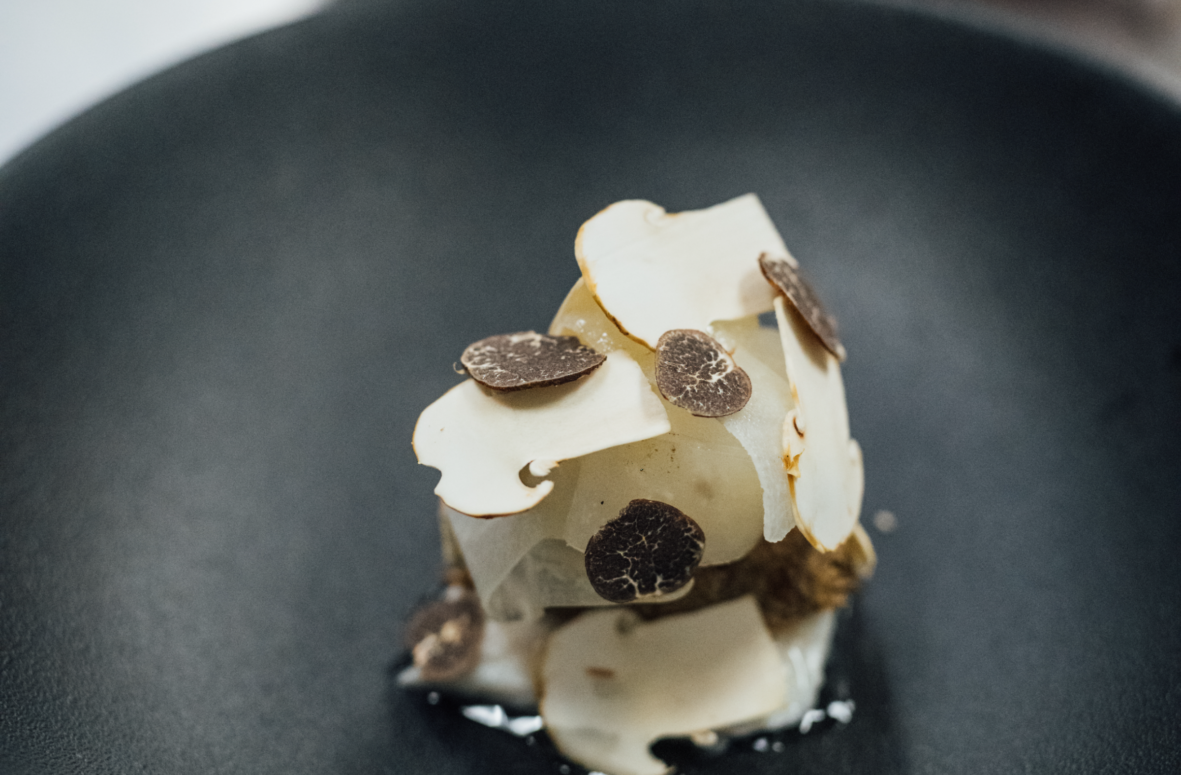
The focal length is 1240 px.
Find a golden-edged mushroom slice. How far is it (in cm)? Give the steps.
Pixel: (820, 436)
Opposite edges: (782, 297), (836, 545)
Size in the image = sqrt((836 - 782)^2 + (545 - 297)^2) = 254 px
True size ≈ 4.1 cm
Depth = focal length * true size / size in the image = 1240 * 4.1 / 254 = 20.0 cm
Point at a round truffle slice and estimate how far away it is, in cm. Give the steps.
Pixel: (528, 361)
Opposite edges: (459, 362), (606, 358)
Size in the image = sqrt((606 - 459)^2 + (362 - 358)^2) = 147 px
True size ≈ 2.3 cm
Depth = focal length * true size / size in the image = 1240 * 2.3 / 147 = 19.4 cm
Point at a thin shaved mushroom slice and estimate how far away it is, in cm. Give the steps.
Pixel: (532, 434)
Opposite edges: (423, 465), (654, 394)
Size in the image = sqrt((654 - 423)^2 + (465 - 394)^2) = 242 px
True size ≈ 3.7 cm
Depth = focal length * true size / size in the image = 1240 * 3.7 / 242 = 19.0 cm
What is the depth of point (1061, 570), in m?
0.234
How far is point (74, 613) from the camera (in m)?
0.210
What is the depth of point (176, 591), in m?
0.224
